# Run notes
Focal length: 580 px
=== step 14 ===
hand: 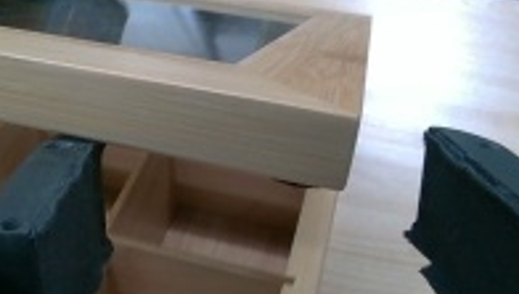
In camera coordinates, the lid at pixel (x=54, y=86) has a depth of 9.8 centimeters.
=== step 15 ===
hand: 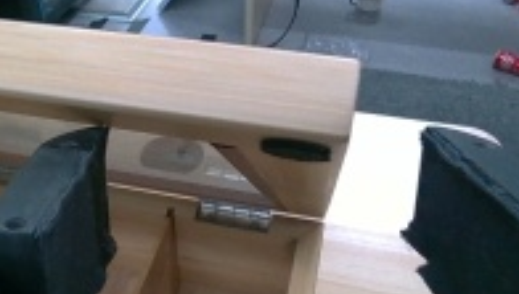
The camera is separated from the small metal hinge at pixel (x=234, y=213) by 29.6 centimeters.
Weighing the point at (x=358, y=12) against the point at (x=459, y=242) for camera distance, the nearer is the point at (x=459, y=242).
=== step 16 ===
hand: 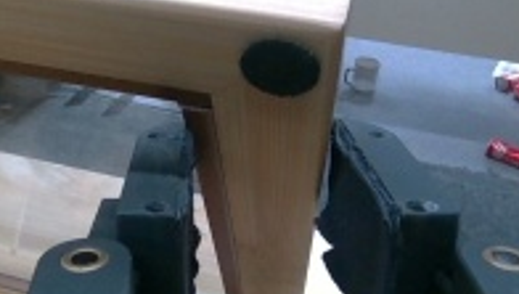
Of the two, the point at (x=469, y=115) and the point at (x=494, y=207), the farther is the point at (x=469, y=115).
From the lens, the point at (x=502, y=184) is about 164.0 centimeters away.
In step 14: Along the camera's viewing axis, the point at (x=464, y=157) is 8.9 centimeters out.
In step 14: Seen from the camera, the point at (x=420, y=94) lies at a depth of 38.3 centimeters.
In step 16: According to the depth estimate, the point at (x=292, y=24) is 7.4 centimeters from the camera.
